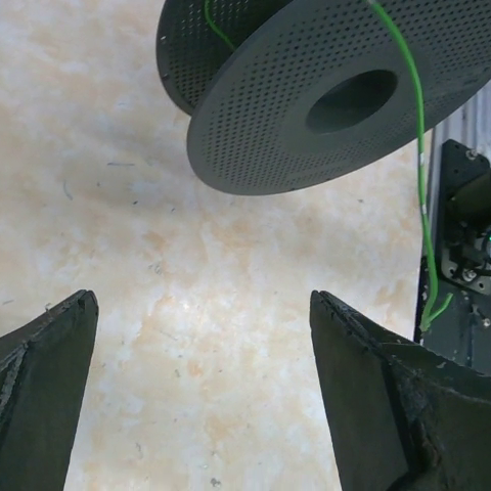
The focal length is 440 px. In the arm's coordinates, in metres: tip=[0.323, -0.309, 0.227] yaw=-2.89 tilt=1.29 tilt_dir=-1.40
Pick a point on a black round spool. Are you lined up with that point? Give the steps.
Black round spool: pixel (299, 102)
Going straight down, the gripper lands at: (128, 379)
Gap right in the image ≈ 0.057 m
Gap up in the image ≈ 0.116 m
Image right, in the arm's axes = (cos(yaw), sin(yaw)) = (cos(-2.89), sin(-2.89)) = (-0.969, -0.249)
Image up, in the arm's axes = (-sin(yaw), cos(yaw)) = (0.249, -0.969)
Move = gap right × image right + gap up × image up = 0.057 × (-0.969, -0.249) + 0.116 × (0.249, -0.969) = (-0.026, -0.127) m
New position = tip + move = (0.323, -0.309) + (-0.026, -0.127) = (0.297, -0.436) m
Distance to move = √((-0.026)² + (-0.127)²) = 0.130 m
Lined up (within 0.02 m)? 0.130 ≥ 0.02, so no
